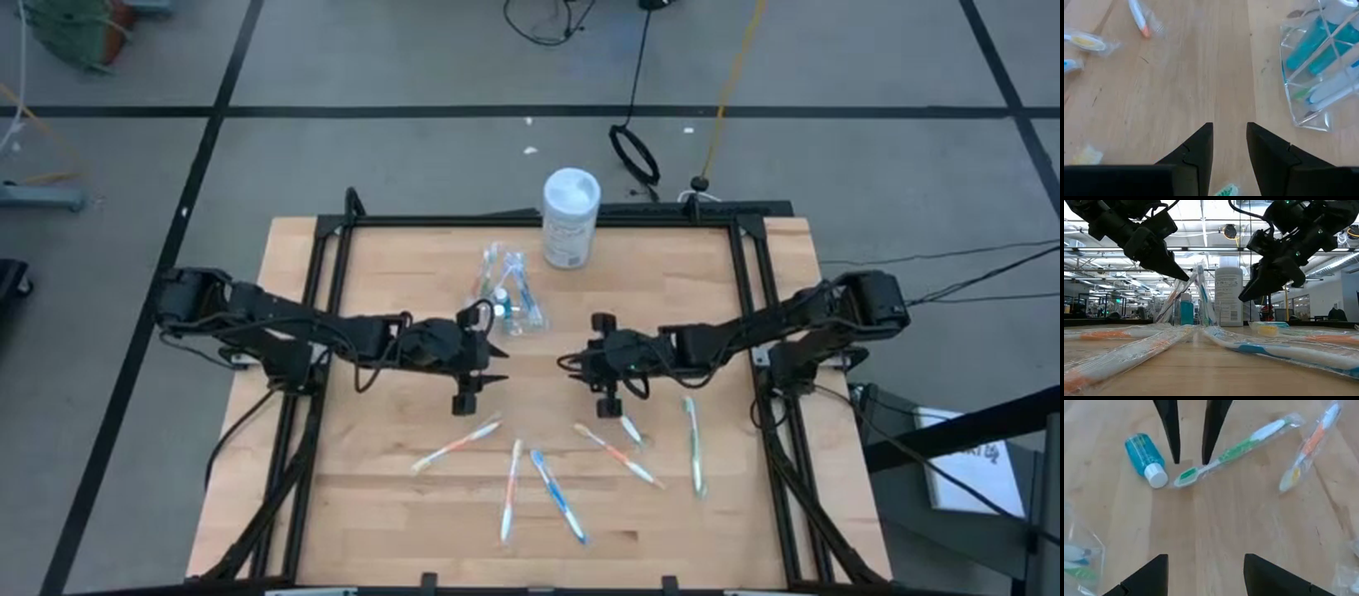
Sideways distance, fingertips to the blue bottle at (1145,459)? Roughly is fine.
56 mm to the left
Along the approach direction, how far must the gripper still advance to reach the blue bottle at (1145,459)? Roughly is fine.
about 203 mm
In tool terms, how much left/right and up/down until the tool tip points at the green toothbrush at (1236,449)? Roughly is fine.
55 mm to the right, 35 mm up
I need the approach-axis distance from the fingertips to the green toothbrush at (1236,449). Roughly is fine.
about 213 mm
